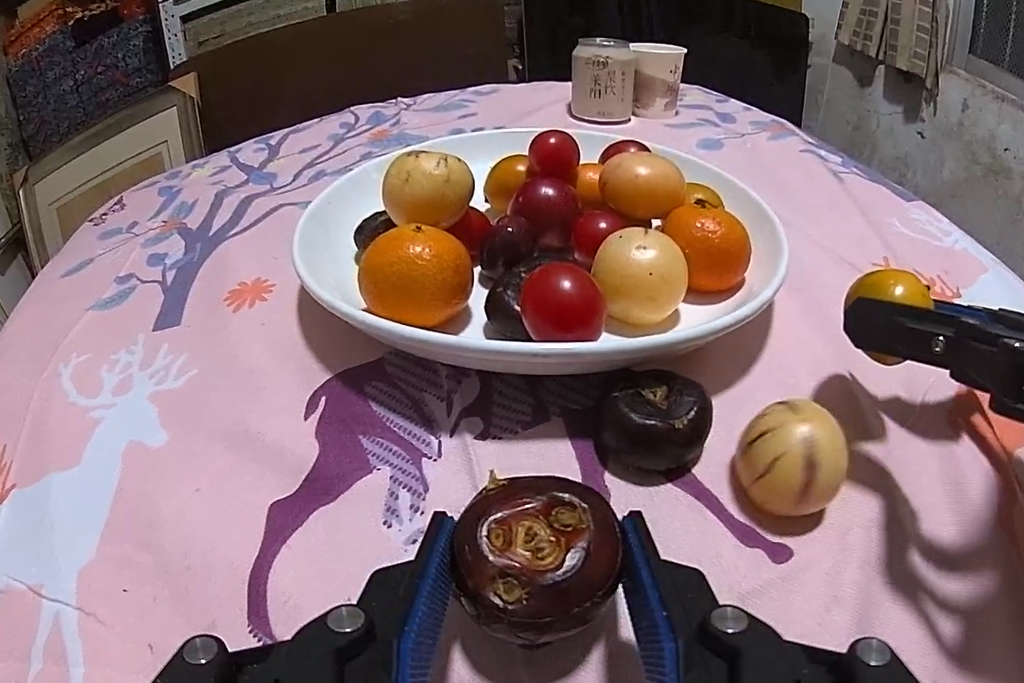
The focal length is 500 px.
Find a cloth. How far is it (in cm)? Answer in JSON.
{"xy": [177, 452], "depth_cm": 17.1}
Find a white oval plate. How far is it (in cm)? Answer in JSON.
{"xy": [325, 231], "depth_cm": 23.7}
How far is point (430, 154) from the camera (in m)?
0.195
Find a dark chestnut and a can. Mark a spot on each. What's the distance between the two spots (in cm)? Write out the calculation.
Dark chestnut: at (535, 543), depth ≈ 10.5 cm
Can: at (603, 71), depth ≈ 40.9 cm
Offset in the image plane ≈ 36.7 cm
Depth offset = 40.9 - 10.5 = 30.4 cm
Distance = sqrt(offset in the image plane^2 + depth offset^2) = sqrt(36.7^2 + 30.4^2) = 47.7 cm
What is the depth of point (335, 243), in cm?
23.8
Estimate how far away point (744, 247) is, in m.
0.208
